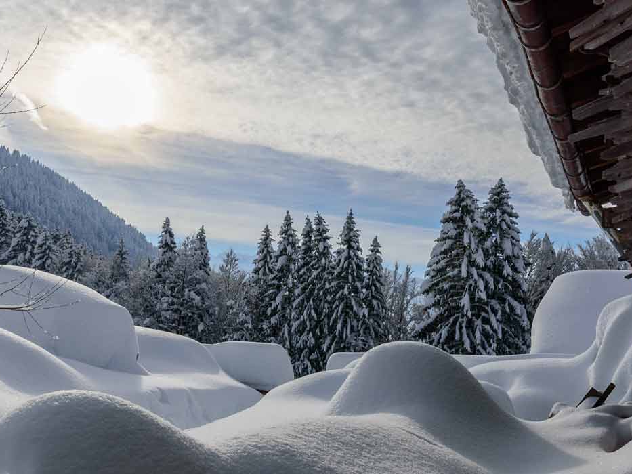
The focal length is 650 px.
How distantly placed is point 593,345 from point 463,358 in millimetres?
4086

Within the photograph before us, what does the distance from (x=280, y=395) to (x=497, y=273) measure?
21576 millimetres

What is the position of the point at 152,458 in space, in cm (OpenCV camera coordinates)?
(-59, 79, 231)

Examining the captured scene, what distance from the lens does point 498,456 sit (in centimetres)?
367

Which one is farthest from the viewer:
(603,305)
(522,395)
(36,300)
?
(603,305)

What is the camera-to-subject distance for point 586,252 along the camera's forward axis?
40.4m

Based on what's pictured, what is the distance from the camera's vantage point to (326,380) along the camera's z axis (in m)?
8.00

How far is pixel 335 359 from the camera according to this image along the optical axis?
65.7 feet

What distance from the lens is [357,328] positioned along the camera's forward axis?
32.7 metres

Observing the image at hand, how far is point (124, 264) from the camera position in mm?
40687

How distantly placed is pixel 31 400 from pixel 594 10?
2701 mm

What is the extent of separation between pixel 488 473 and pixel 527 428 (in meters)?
1.00

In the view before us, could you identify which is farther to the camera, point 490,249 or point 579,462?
point 490,249

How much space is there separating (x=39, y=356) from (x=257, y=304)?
87.6ft

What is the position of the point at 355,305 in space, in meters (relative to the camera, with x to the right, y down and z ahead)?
(1.94, 3.40, 32.62)

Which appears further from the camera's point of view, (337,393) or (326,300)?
(326,300)

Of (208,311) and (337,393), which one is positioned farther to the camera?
(208,311)

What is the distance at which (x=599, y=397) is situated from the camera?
990 cm

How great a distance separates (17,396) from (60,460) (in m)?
7.02

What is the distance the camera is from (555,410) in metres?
7.47

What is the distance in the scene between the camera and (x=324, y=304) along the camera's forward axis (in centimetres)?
3351

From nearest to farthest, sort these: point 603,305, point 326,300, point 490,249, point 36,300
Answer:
1. point 36,300
2. point 603,305
3. point 490,249
4. point 326,300

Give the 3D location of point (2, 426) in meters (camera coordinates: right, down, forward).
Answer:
(-1.17, 0.70, 2.37)
